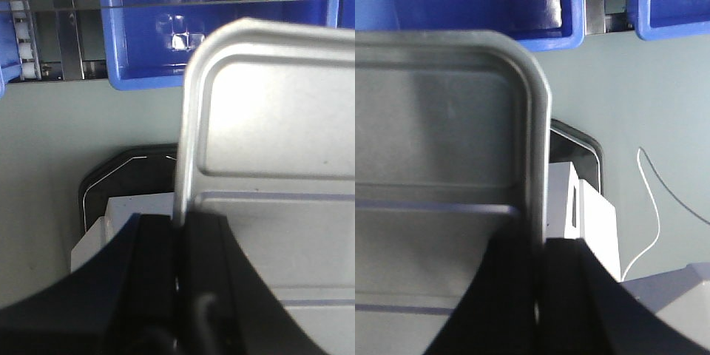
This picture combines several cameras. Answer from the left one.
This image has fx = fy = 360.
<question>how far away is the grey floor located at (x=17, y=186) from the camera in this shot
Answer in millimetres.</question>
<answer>Around 963 millimetres.</answer>
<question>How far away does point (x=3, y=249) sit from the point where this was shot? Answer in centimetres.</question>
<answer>100.9 centimetres.</answer>
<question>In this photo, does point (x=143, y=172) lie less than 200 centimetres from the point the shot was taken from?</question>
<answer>Yes.</answer>
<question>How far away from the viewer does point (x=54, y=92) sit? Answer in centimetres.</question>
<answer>Looks like 93.5 centimetres.</answer>
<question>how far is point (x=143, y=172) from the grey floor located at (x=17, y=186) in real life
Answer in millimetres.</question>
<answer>Around 334 millimetres.</answer>
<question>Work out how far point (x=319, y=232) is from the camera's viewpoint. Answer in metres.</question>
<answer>About 0.134 metres.</answer>
